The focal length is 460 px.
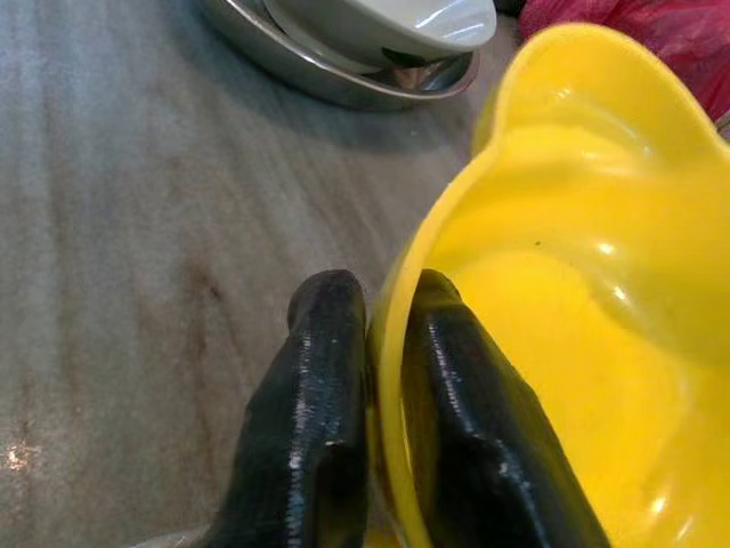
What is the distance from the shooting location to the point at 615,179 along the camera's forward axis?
150mm

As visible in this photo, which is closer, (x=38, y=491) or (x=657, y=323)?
(x=38, y=491)

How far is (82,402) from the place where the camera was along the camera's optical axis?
0.111 metres

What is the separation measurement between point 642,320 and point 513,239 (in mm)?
54

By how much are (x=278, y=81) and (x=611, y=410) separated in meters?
0.182

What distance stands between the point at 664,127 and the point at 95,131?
183 millimetres

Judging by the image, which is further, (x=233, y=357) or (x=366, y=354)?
(x=233, y=357)

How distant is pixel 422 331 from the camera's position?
0.230 feet

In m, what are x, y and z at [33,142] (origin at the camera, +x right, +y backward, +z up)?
(-0.103, -0.143, 0.039)

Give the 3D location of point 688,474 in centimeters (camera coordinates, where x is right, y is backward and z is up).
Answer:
(9.9, -14.1, -6.3)

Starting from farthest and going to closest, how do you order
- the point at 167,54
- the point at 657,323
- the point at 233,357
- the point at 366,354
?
1. the point at 167,54
2. the point at 657,323
3. the point at 233,357
4. the point at 366,354

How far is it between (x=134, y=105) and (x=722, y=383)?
220 mm

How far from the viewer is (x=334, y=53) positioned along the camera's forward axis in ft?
0.656

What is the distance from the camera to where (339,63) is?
206 millimetres

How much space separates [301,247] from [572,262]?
92mm

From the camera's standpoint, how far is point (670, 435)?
0.145m

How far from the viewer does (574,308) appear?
0.151 meters

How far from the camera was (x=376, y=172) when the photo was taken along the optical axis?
198 mm

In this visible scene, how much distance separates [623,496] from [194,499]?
0.393 feet

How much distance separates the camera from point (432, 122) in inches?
9.30

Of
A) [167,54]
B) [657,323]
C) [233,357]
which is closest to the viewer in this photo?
[233,357]

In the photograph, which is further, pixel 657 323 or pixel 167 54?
pixel 167 54

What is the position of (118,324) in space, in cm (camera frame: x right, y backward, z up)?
(-6.6, -12.3, -1.5)
